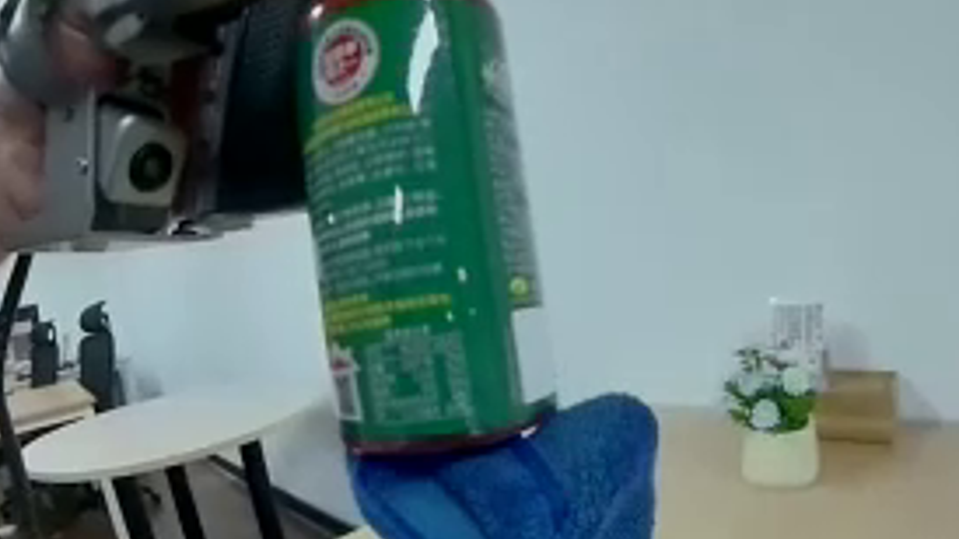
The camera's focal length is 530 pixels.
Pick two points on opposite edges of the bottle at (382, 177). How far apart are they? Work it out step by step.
Physical size ≈ 4.6 cm
Edge pixels: (305, 189), (519, 156)
Size in the image = √((519 - 305)² + (189 - 156)²) = 217 px
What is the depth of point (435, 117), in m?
0.099
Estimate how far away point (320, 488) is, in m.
2.222
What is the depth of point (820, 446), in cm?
71.4
